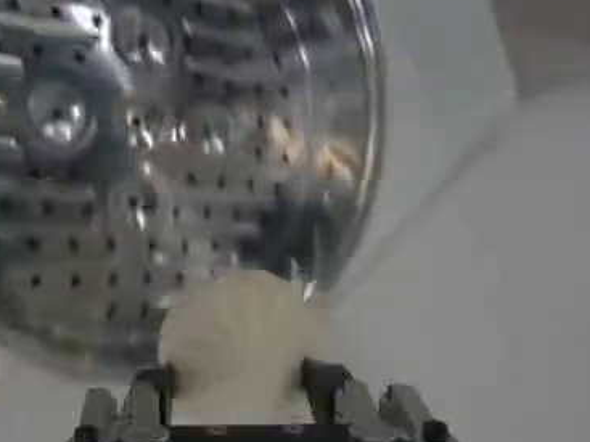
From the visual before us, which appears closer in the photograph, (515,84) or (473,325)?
(473,325)

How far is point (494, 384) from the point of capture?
0.458 m

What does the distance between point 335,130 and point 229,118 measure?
0.075 m

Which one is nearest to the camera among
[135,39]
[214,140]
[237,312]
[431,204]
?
[237,312]

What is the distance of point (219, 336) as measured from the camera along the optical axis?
0.195 m

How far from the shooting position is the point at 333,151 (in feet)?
1.250

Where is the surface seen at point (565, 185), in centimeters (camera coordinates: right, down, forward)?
(29.1, -3.7, 62.2)

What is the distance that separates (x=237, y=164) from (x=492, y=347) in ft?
0.934

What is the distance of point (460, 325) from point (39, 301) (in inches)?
15.13

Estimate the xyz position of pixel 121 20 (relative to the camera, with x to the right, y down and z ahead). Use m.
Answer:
(-0.108, -0.125, 0.321)

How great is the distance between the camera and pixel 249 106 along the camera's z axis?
0.379m

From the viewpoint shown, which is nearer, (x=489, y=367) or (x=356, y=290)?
(x=489, y=367)

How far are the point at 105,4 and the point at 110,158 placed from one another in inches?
3.68

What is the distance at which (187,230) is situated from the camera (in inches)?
14.04

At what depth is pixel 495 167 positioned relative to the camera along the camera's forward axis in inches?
27.97

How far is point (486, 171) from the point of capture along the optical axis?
71.3cm

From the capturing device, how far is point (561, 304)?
0.492 m

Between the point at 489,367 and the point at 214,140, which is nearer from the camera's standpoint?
the point at 214,140

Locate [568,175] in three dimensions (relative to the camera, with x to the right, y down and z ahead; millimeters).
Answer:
(300, -48, 634)

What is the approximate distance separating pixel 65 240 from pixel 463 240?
0.454 m

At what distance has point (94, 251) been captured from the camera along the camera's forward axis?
0.321m

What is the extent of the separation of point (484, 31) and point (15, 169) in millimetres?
662

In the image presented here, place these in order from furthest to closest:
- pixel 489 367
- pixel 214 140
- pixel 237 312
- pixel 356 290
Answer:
1. pixel 356 290
2. pixel 489 367
3. pixel 214 140
4. pixel 237 312
